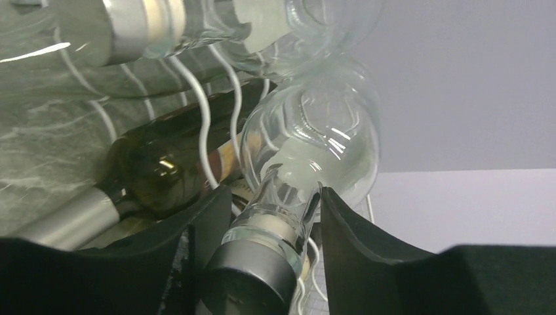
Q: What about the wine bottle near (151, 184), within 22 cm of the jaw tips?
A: yes
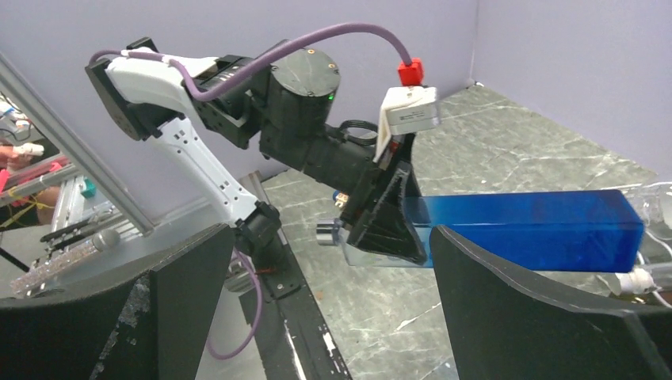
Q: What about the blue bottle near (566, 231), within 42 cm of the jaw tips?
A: yes
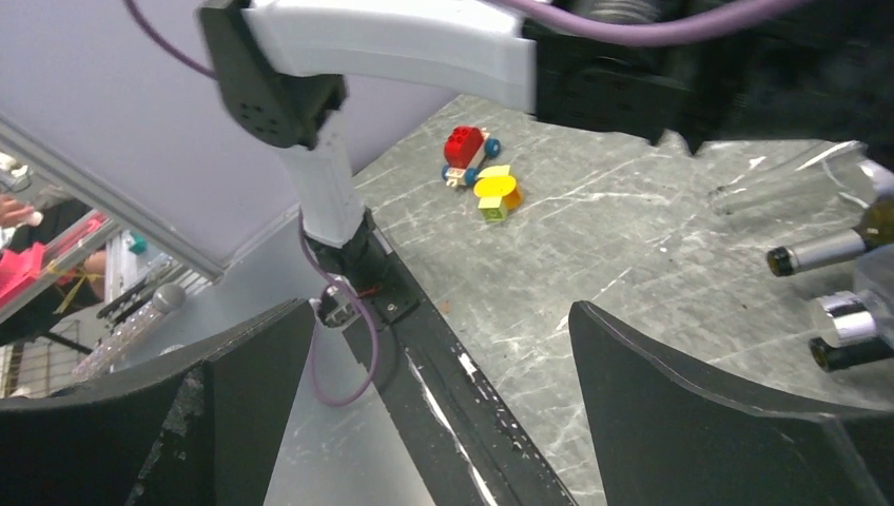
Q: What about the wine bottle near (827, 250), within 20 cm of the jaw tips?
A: no
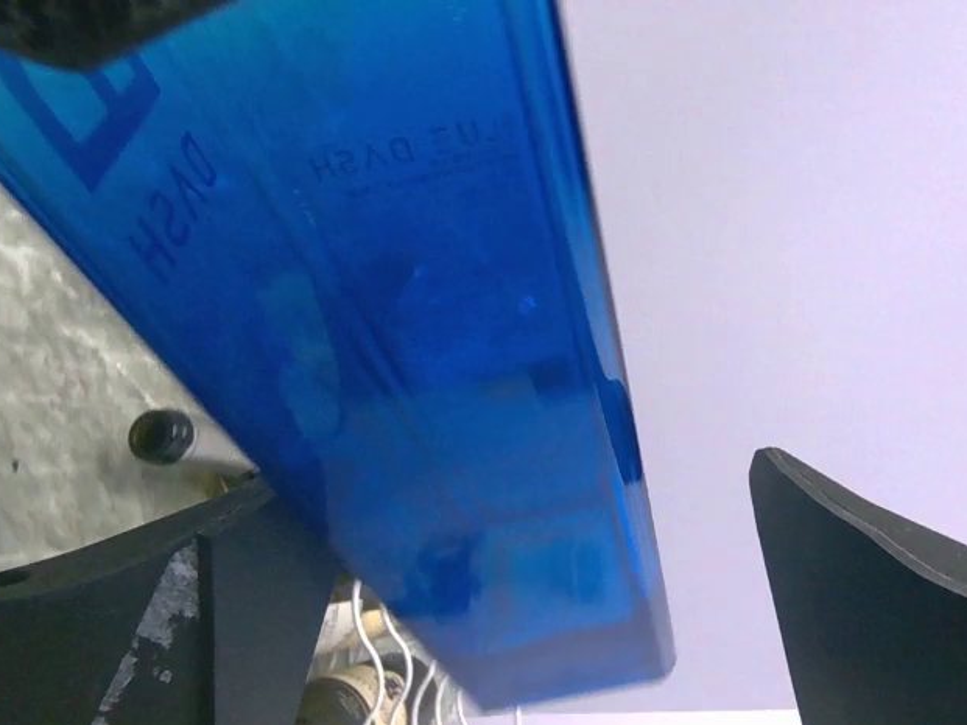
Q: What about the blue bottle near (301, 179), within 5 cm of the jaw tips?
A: no
